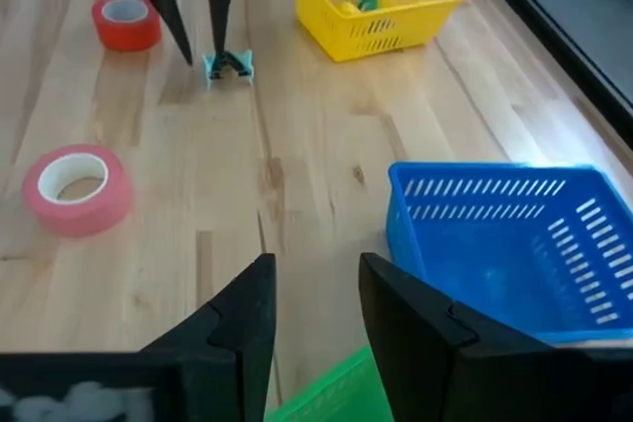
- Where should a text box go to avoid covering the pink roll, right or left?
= right
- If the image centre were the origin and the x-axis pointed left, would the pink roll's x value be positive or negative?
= positive
